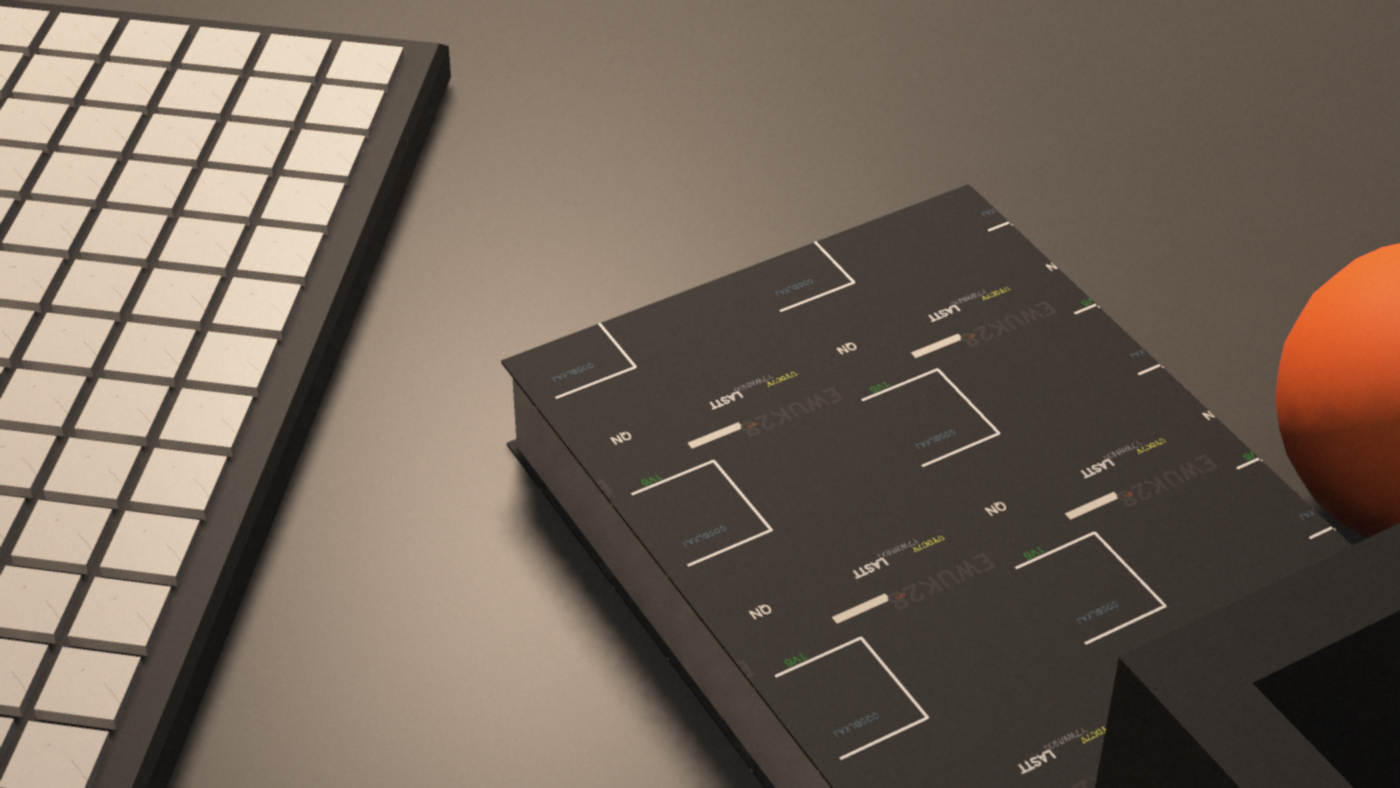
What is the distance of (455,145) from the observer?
64.0 cm

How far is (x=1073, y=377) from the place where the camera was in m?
0.539

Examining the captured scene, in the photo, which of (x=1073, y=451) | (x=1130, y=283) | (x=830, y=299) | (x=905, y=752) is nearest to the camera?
(x=905, y=752)

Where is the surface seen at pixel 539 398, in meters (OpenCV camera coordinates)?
(-0.034, 0.001, 0.533)

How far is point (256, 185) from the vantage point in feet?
1.969

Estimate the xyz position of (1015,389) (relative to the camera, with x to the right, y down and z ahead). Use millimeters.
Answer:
(68, -1, 536)

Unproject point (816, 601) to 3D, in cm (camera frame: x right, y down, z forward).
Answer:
(2.3, 4.1, 49.1)

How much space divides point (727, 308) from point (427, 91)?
0.410ft

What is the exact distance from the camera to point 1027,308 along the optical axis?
1.822ft

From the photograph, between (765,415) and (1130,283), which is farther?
(1130,283)

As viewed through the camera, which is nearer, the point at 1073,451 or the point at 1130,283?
the point at 1073,451

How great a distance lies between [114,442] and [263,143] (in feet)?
0.341

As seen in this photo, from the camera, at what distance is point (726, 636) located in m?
0.484

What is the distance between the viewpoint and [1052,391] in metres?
0.536

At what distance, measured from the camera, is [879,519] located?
508 millimetres

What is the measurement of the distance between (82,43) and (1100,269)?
0.266m

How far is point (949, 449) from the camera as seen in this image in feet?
1.714

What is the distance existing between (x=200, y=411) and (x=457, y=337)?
0.228ft

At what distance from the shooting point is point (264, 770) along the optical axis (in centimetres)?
49.3

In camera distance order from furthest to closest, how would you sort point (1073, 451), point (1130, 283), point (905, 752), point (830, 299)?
point (1130, 283), point (830, 299), point (1073, 451), point (905, 752)

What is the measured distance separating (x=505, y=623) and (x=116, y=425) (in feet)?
0.317

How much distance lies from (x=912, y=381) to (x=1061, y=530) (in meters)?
0.052

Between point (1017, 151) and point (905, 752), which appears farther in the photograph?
point (1017, 151)
